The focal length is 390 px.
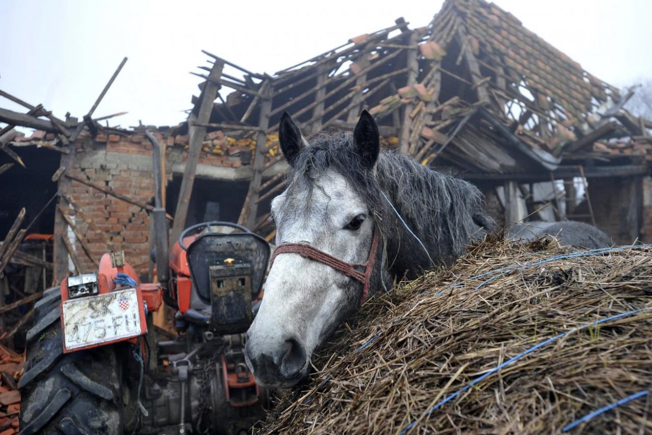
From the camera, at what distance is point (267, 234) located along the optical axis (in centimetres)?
733

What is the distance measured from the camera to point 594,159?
322 inches

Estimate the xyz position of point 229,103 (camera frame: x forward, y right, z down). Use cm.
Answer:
(775, -189, -224)

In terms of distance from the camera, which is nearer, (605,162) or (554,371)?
(554,371)

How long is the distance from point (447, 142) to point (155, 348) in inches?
232

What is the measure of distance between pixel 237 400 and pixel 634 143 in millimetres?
9681

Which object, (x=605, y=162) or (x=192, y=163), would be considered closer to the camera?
(x=192, y=163)

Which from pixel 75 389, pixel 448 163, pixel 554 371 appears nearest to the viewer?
pixel 554 371

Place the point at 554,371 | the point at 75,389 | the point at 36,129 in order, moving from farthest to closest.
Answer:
the point at 36,129 > the point at 75,389 > the point at 554,371

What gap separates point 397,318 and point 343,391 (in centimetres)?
36

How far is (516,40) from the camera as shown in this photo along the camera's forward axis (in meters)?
10.0

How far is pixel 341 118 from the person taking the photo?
27.1ft

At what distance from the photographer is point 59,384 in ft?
7.07

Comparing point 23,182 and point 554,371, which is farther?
point 23,182

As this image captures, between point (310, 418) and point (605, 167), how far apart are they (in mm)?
9540

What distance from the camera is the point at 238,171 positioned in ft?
24.4

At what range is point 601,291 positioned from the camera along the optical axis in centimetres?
129

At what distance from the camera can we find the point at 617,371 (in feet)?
3.02

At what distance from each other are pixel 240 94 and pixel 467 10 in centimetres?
608

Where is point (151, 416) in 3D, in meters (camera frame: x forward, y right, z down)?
(2.77, -1.23, 1.39)

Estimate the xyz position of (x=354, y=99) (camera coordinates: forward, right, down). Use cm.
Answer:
(746, 54, -223)

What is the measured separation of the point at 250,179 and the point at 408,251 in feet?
17.5

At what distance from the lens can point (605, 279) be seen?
1.37 metres
